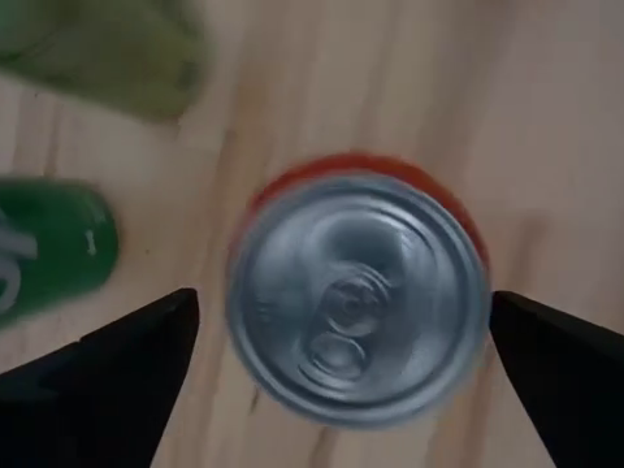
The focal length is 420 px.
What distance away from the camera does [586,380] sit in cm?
7.5

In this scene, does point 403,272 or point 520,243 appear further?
point 520,243

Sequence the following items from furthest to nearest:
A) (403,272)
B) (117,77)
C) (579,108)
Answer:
(579,108), (117,77), (403,272)

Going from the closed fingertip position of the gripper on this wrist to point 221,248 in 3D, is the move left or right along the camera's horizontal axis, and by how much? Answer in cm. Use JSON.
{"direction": "left", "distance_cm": 5.6}

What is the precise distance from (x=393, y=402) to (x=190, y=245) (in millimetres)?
152

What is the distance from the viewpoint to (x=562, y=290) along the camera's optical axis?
19.8cm

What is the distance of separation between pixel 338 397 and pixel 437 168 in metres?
0.137

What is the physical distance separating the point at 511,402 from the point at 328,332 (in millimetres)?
162

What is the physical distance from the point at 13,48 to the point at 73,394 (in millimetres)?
100

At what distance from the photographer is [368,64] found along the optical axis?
0.648 ft

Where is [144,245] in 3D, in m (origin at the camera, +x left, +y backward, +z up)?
(0.087, -0.218, -0.006)

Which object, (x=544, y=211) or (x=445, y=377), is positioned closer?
(x=445, y=377)

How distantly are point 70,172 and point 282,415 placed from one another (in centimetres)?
16.9

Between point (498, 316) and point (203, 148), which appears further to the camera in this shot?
point (203, 148)

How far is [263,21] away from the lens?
201 mm

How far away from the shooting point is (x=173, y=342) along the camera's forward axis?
90 mm

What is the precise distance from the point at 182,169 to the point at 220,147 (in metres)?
0.023

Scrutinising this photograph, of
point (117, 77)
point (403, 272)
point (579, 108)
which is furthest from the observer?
point (579, 108)

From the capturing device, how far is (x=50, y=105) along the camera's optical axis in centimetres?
21.7

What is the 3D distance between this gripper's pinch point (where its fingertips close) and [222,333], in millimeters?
127

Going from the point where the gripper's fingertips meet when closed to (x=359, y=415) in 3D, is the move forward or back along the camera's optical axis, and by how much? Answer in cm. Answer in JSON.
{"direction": "back", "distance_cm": 1.8}

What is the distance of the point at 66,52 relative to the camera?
4.89 inches

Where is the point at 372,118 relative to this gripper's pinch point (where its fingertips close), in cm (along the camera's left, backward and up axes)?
(-1.9, -9.0, 7.5)

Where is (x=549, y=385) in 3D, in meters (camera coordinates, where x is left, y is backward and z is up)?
(-0.048, -0.085, -0.031)

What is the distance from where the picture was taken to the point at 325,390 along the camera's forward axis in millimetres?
91

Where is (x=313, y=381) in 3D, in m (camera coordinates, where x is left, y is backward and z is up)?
(0.000, -0.091, -0.032)

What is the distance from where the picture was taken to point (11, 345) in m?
0.232
